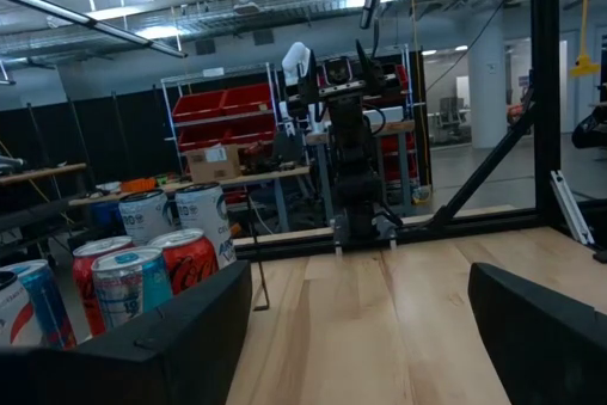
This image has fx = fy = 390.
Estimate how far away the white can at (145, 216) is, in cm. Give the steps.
Actual size ≈ 5.4 cm
Edge pixels: (124, 223), (169, 210)
Size in pixels = √((169 − 124)² + (223 − 210)²) = 47 px
Distance = focal length × actual size / size in pixels = 390 × 5.4 / 47 = 44.8 cm
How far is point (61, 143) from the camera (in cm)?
369.3
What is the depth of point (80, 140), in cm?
369.1
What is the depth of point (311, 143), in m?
2.727
